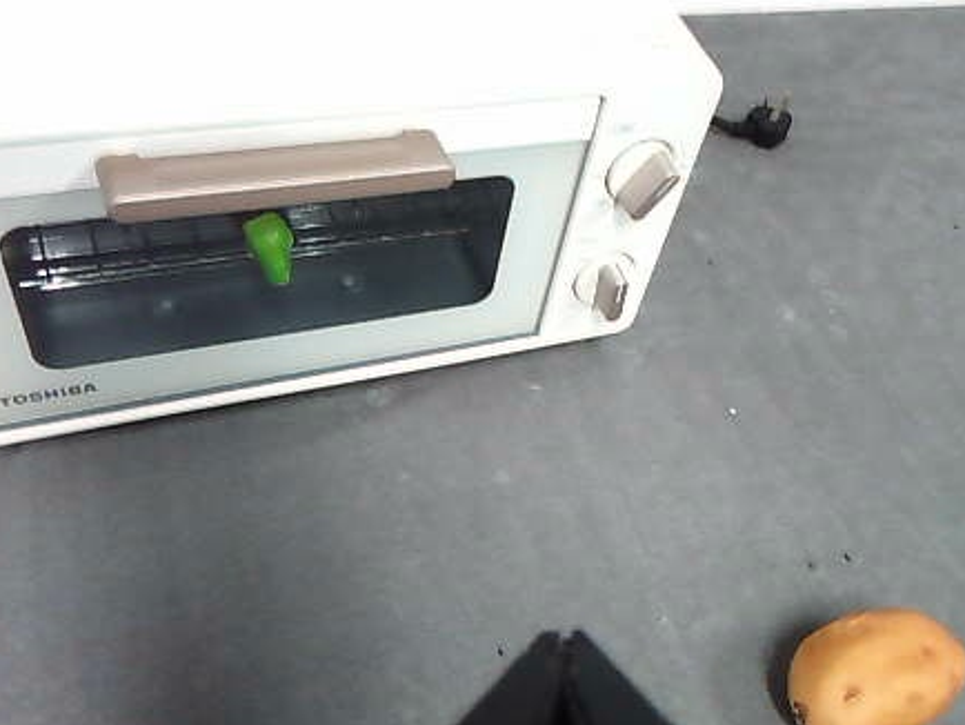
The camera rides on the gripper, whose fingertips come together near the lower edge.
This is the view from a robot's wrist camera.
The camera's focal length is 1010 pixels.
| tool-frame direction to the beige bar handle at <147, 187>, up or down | up |
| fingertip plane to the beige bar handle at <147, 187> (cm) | 28.1 |
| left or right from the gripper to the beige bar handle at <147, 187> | left |
